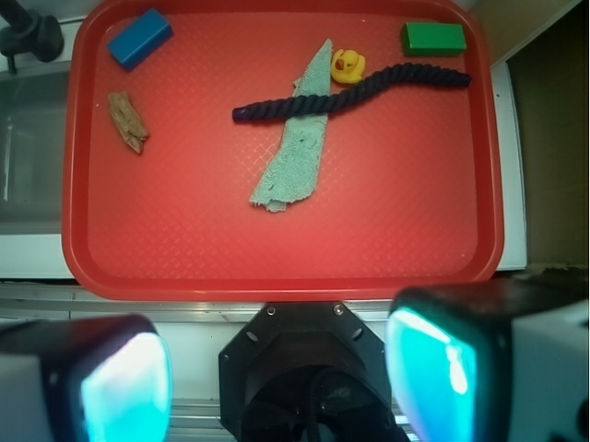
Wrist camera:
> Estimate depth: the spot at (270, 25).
Approx. 302 mm.
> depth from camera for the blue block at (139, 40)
Approx. 288 mm.
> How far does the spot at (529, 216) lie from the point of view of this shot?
Approx. 302 mm.
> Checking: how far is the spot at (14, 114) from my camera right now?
Approx. 305 mm.
